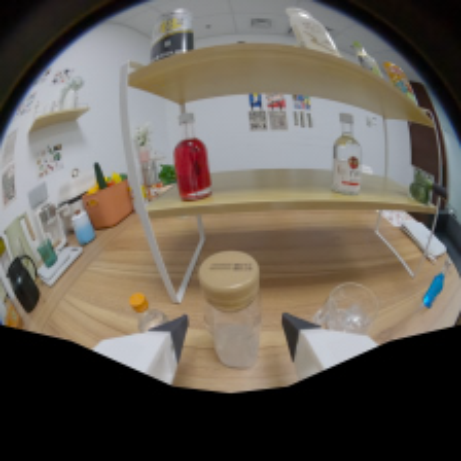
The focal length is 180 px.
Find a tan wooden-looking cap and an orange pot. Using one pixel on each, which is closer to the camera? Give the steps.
Tan wooden-looking cap: pixel (229, 280), depth ≈ 10.1 cm
Orange pot: pixel (108, 206), depth ≈ 53.9 cm
Comparison: 10.1 < 53.9
Closer: tan wooden-looking cap
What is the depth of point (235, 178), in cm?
28.5
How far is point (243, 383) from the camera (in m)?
0.144
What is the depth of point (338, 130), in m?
1.547
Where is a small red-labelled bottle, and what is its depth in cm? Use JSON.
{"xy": [190, 155], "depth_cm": 17.2}
